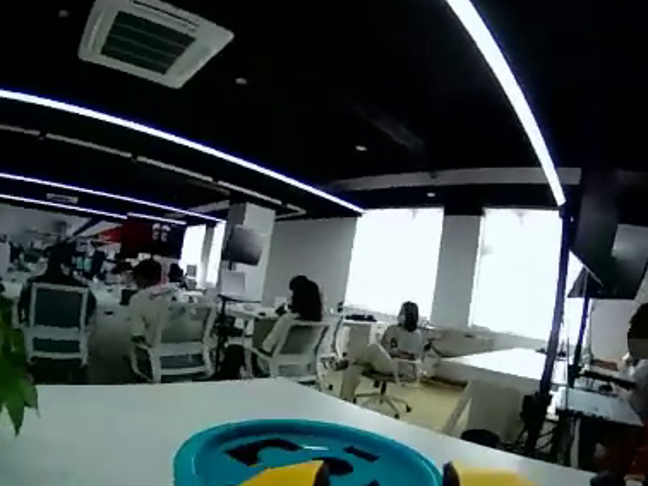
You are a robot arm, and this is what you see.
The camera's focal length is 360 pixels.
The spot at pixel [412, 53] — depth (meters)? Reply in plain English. The camera sees the spot at pixel [412, 53] at a depth of 2.375 m.
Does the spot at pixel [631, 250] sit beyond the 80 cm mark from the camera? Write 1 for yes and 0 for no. 1
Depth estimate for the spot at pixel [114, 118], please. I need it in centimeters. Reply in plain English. The camera sees the spot at pixel [114, 118] at a depth of 316.1 cm.
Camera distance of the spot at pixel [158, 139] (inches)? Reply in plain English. From where the picture was taken, the spot at pixel [158, 139] is about 173.9 in away.
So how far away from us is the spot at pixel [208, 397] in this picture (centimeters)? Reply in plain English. Looking through the camera, the spot at pixel [208, 397] is about 87.2 cm away.
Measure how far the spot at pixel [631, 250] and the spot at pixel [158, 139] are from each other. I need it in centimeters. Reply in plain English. Straight-line distance, the spot at pixel [631, 250] to the spot at pixel [158, 139]: 508.0 cm.
